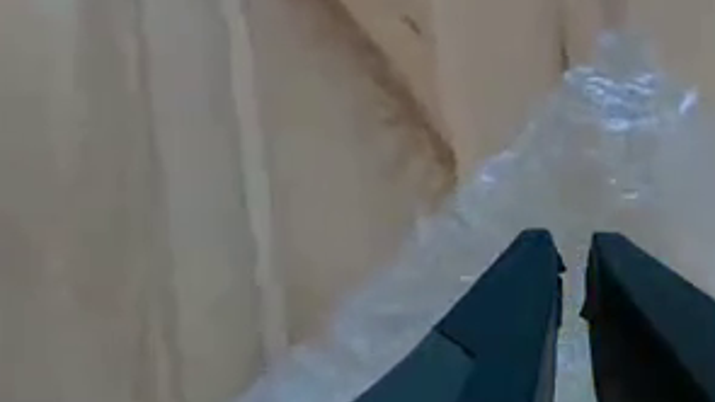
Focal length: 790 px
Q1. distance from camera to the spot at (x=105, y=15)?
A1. 18.0 centimeters.

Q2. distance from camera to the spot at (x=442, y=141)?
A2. 18.1 centimeters.

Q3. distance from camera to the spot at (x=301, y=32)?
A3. 18.1 centimeters.

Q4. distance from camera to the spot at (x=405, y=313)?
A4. 17.9 centimeters.

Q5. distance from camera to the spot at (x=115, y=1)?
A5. 18.1 centimeters.

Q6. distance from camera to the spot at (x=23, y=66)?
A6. 17.9 centimeters.

